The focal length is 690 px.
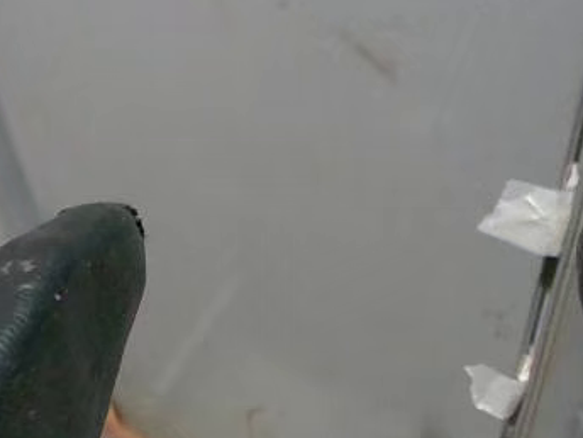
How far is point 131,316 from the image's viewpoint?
101 mm

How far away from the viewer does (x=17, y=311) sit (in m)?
0.068

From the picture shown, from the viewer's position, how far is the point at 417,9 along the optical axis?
269 mm

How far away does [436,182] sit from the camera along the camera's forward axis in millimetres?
314

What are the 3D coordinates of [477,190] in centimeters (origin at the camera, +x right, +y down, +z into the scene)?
(8.3, -1.2, 30.2)

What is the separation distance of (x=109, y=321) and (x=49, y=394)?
2.0 centimetres

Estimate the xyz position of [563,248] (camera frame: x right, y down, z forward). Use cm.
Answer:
(12.0, 1.3, 29.7)

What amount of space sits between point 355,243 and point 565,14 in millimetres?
173

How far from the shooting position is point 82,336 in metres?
0.079

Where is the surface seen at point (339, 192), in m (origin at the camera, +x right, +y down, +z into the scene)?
(0.026, -0.014, 0.359)

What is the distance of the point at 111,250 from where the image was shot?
0.298ft

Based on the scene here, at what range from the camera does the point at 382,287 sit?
380mm

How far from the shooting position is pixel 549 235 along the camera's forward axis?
295 millimetres

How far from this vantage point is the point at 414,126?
304 millimetres

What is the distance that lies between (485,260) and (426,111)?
0.080m
